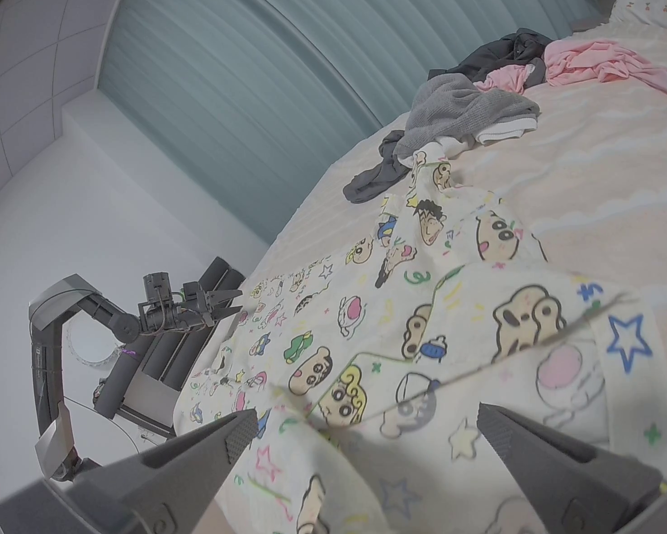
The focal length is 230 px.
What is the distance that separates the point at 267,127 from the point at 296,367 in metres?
1.822

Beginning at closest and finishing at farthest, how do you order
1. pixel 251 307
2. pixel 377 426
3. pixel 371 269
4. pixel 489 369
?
pixel 489 369 < pixel 377 426 < pixel 371 269 < pixel 251 307

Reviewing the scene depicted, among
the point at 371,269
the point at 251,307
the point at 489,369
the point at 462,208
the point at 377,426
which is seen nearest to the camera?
the point at 489,369

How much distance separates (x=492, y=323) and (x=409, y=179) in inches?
13.08

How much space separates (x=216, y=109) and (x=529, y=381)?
2188 mm

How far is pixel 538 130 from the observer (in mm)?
214

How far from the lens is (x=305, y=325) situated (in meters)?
0.289

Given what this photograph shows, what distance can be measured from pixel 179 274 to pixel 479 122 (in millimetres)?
2290

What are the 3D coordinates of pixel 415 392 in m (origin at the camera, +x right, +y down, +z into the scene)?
(0.047, 0.073, 0.119)

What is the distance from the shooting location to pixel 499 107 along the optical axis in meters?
0.244

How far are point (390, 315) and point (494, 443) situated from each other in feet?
0.388

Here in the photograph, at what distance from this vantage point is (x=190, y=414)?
0.366 meters

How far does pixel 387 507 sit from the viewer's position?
0.084m

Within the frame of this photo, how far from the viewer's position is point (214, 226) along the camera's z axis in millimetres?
2180

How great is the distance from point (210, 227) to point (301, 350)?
227.1cm

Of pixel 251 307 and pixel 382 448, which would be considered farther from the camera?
pixel 251 307

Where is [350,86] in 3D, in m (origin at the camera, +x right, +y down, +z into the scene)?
(0.075, -1.084, 1.227)

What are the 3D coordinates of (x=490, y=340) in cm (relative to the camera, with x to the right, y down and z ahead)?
(8.3, 3.8, 10.3)

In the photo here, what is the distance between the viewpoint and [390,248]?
9.17 inches

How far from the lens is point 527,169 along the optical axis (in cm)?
18.1

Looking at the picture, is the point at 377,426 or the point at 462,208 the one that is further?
the point at 462,208

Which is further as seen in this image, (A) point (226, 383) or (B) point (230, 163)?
(B) point (230, 163)

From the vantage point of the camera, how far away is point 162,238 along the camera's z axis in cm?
185.2
